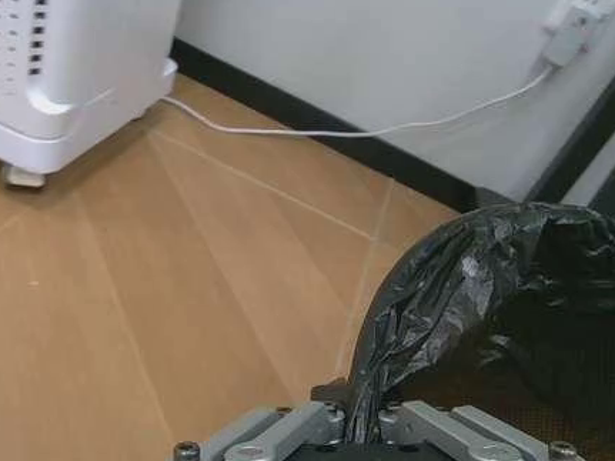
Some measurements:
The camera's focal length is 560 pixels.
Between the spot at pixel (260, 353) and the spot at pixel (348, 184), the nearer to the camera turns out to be the spot at pixel (260, 353).
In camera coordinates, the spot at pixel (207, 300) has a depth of 0.650 meters.
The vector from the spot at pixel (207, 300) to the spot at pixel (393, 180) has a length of 0.539 meters.
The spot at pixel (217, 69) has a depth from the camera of 1.062 meters.
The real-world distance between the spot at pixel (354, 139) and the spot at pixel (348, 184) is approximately 0.107 meters.
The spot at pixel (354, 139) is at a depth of 1.058 meters.
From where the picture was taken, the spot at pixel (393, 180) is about 1.077 meters away.
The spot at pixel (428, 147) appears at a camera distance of 1.039 meters.
